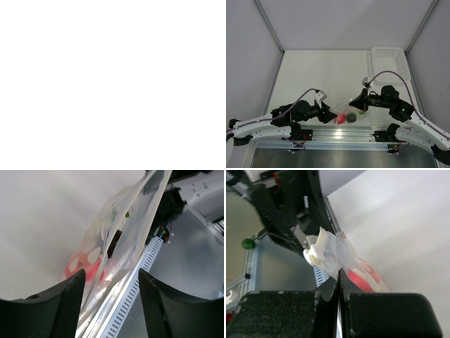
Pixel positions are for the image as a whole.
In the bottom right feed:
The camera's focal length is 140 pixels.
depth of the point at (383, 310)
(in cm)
3.2cm
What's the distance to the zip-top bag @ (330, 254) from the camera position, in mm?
151mm
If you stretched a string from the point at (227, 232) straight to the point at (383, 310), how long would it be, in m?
1.404m
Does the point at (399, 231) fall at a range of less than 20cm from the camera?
No
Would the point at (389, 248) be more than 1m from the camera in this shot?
No
